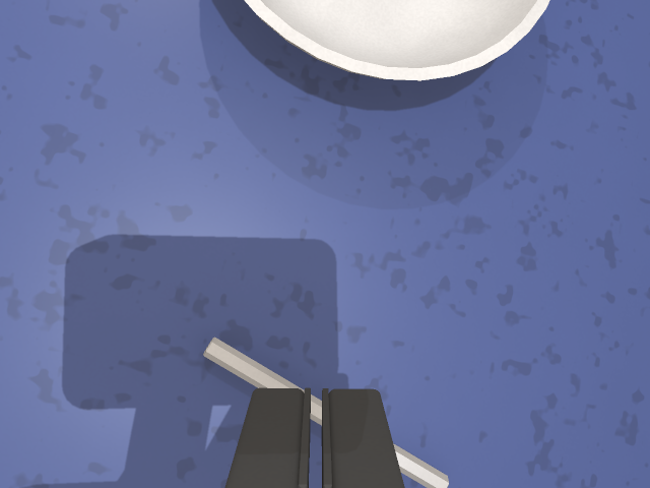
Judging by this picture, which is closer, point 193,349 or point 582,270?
point 193,349

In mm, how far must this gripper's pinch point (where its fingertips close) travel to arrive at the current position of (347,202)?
59

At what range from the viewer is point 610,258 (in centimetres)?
16.5

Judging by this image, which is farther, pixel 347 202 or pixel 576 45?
pixel 576 45

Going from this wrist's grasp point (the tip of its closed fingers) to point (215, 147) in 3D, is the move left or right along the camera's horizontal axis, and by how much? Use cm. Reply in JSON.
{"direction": "left", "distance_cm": 2.6}

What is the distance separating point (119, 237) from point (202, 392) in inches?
1.68

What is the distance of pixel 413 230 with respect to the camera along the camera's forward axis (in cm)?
15.3

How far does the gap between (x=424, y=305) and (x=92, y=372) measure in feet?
0.28

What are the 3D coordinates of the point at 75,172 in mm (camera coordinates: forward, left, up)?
(136, 60, 17)

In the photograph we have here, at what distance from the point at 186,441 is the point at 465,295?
3.19 inches

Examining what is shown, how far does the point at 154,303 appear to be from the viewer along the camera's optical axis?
0.447 feet

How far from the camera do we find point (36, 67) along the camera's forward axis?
137 millimetres

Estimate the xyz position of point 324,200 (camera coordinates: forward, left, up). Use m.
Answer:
(0.148, 0.000, 0.011)

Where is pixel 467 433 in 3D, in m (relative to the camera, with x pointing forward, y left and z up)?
(0.149, -0.038, -0.050)

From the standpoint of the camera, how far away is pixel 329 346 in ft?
0.47

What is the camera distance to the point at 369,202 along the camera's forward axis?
151 millimetres

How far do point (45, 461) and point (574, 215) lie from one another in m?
0.15

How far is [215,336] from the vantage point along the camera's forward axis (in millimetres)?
138

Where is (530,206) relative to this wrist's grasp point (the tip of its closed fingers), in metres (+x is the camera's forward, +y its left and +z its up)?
(0.049, -0.060, 0.044)

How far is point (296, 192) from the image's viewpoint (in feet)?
0.48

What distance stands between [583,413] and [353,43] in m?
0.12

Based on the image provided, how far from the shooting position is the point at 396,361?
14.7cm

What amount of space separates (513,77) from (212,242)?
0.325 ft

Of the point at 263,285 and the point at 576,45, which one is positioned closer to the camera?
the point at 263,285
